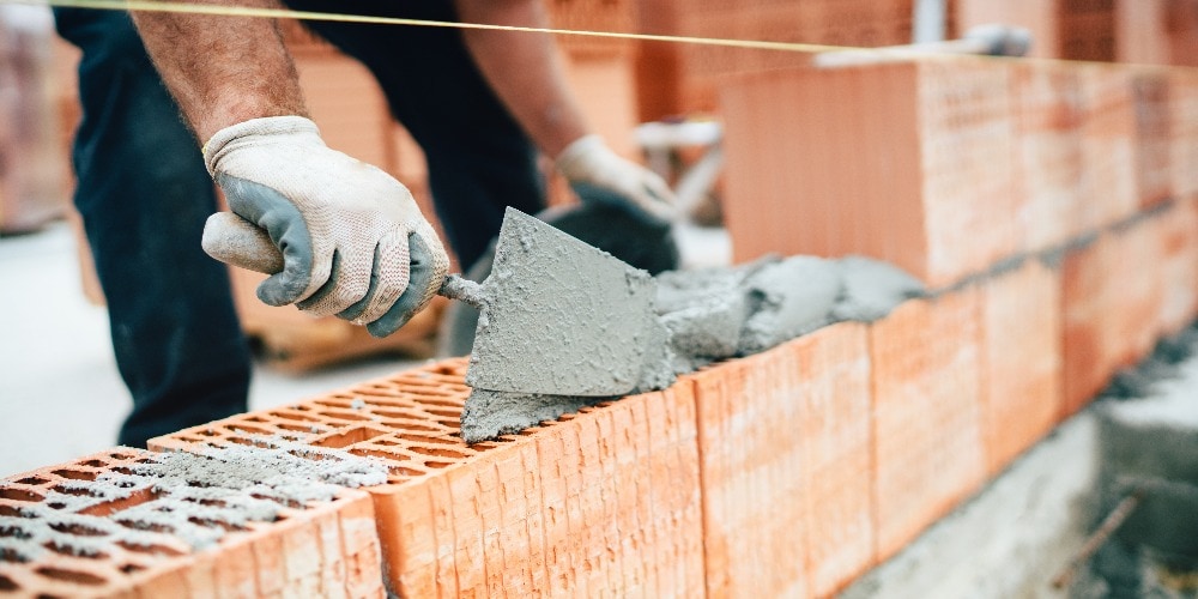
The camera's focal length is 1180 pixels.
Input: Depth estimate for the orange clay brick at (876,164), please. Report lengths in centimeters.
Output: approximately 110.3 centimeters
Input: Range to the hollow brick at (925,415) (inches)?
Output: approximately 42.1 inches
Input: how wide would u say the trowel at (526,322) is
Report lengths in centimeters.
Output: approximately 13.6 centimeters
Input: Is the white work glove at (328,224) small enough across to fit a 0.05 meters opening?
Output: no
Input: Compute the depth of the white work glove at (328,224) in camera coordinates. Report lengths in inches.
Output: approximately 26.8 inches
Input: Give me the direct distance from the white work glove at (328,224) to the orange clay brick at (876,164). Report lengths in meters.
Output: approximately 0.597 meters
